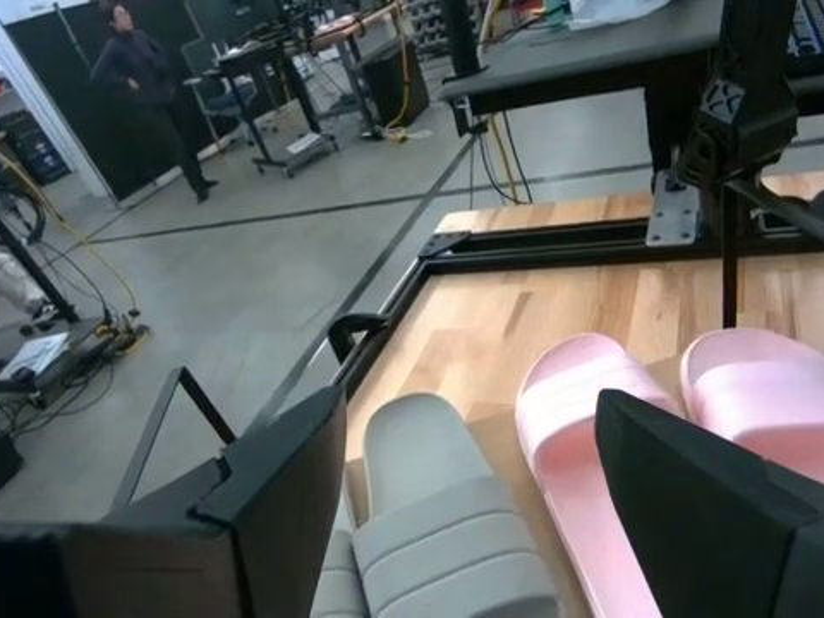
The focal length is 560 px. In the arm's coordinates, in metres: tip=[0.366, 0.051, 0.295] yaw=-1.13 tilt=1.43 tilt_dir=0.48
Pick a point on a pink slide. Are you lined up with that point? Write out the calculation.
Pink slide: at (781, 397)
Going straight down, the gripper lands: below the picture
Error right in the picture ≈ 0.153 m
Error up in the picture ≈ 0.165 m
Picture right, in the arm's axes = (cos(yaw), sin(yaw)) = (cos(-1.13), sin(-1.13)) = (0.427, -0.904)
Picture up, in the arm's axes = (-sin(yaw), cos(yaw)) = (0.904, 0.427)
Move = error right × picture right + error up × picture up = 0.153 × (0.427, -0.904) + 0.165 × (0.904, 0.427) = (0.214, -0.068) m
Target = tip + move = (0.366, 0.051) + (0.214, -0.068) = (0.580, -0.017) m
Distance to move = √(0.214² + (-0.068)²) = 0.225 m
Lined up (within 0.02 m)? 0.225 ≥ 0.02, so no
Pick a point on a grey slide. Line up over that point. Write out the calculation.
Grey slide: at (448, 560)
Going straight down, the gripper lands: below the picture
Error right in the picture ≈ -0.046 m
Error up in the picture ≈ 0.111 m
Picture right, in the arm's axes = (cos(yaw), sin(yaw)) = (cos(-1.13), sin(-1.13)) = (0.427, -0.904)
Picture up, in the arm's axes = (-sin(yaw), cos(yaw)) = (0.904, 0.427)
Move = error right × picture right + error up × picture up = -0.046 × (0.427, -0.904) + 0.111 × (0.904, 0.427) = (0.081, 0.089) m
Target = tip + move = (0.366, 0.051) + (0.081, 0.089) = (0.447, 0.140) m
Distance to move = √(0.081² + 0.089²) = 0.120 m
Lined up before moving (within 0.02 m)? 0.120 ≥ 0.02, so no
